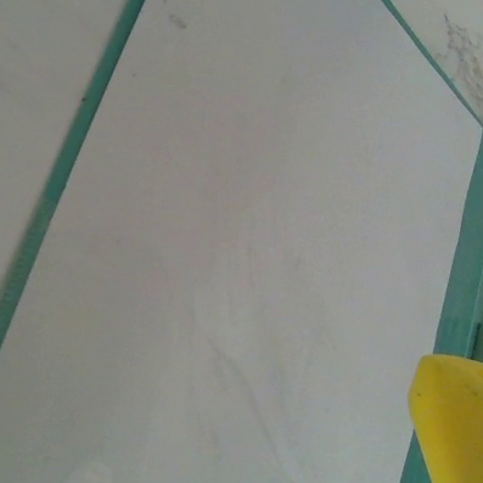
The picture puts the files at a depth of seven inches.
